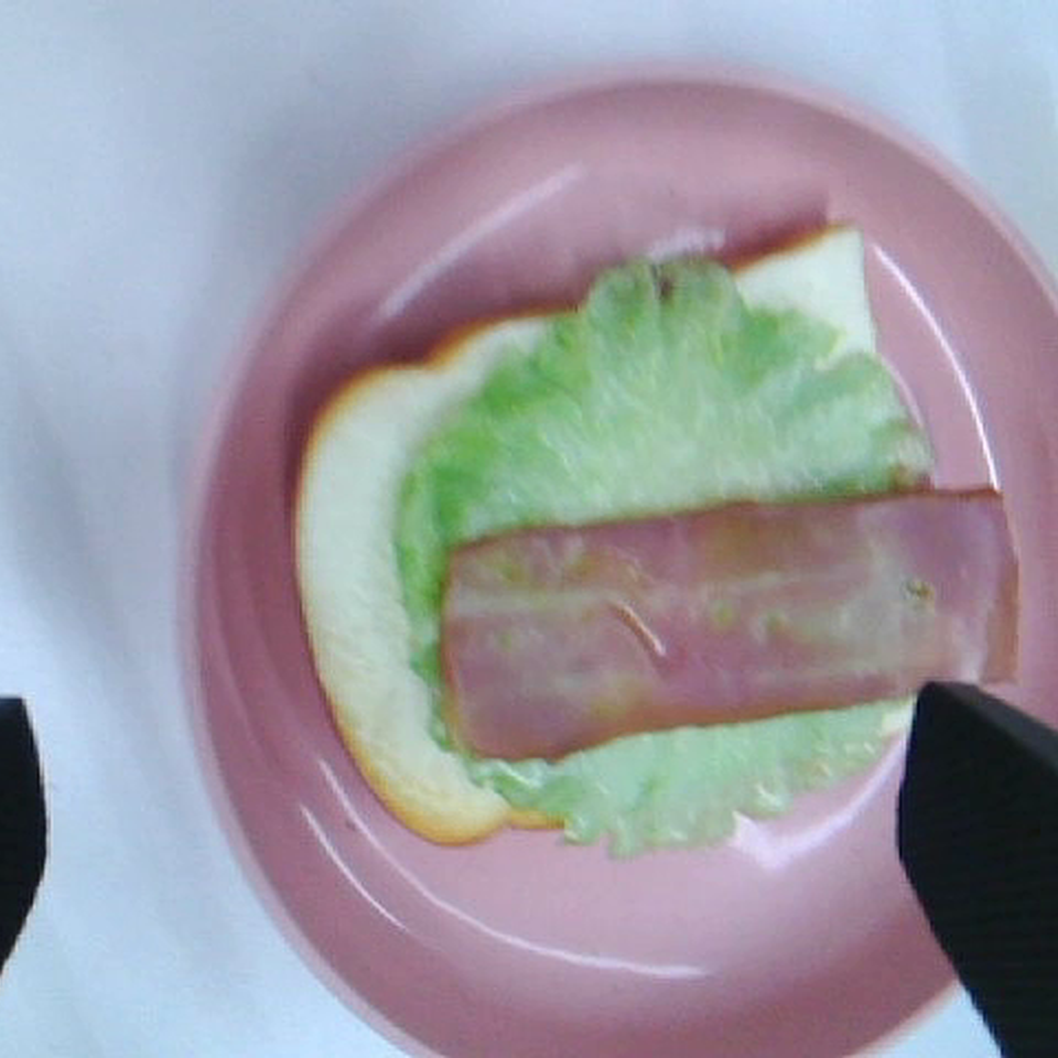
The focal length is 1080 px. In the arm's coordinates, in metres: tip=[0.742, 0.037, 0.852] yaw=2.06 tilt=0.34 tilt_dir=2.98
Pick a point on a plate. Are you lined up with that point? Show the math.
Plate: at (776, 942)
Going straight down, the gripper lands at: (364, 602)
Gap right in the image ≈ 0.099 m
Gap up in the image ≈ -0.086 m
Image right, in the arm's axes = (cos(yaw), sin(yaw)) = (cos(2.06), sin(2.06)) = (-0.470, 0.883)
Image up, in the arm's axes = (-sin(yaw), cos(yaw)) = (-0.883, -0.470)
Move = gap right × image right + gap up × image up = 0.099 × (-0.470, 0.883) + (-0.086) × (-0.883, -0.470) = (0.029, 0.128) m
Goal = tip + move = (0.742, 0.037) + (0.029, 0.128) = (0.771, 0.165) m
Distance to move = √(0.029² + 0.128²) = 0.131 m
Lined up (within 0.02 m)? 0.131 ≥ 0.02, so no
